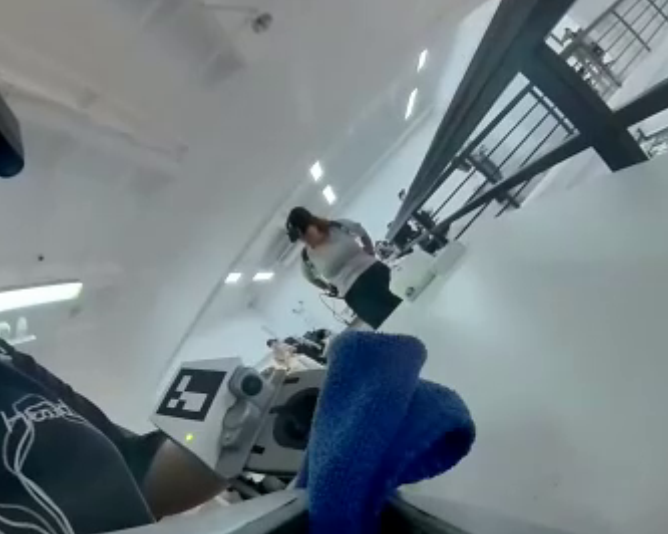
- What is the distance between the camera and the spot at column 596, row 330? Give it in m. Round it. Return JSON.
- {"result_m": 0.17}
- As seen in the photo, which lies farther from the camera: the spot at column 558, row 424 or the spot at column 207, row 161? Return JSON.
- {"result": "spot at column 207, row 161"}
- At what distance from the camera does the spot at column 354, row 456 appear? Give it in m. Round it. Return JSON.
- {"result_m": 0.08}
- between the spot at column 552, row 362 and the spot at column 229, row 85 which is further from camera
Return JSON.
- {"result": "spot at column 229, row 85"}
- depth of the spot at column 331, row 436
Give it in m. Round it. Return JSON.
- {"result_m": 0.09}
